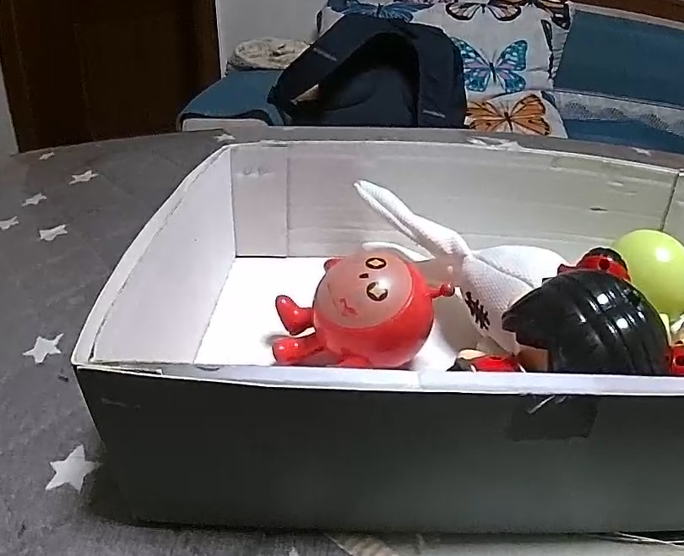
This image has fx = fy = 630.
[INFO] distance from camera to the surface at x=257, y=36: 195 centimeters
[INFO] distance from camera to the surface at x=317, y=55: 115 centimeters
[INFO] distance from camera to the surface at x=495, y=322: 24 centimeters
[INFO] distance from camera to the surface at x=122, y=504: 21 centimeters
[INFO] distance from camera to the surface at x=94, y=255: 39 centimeters
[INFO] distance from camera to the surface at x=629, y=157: 54 centimeters
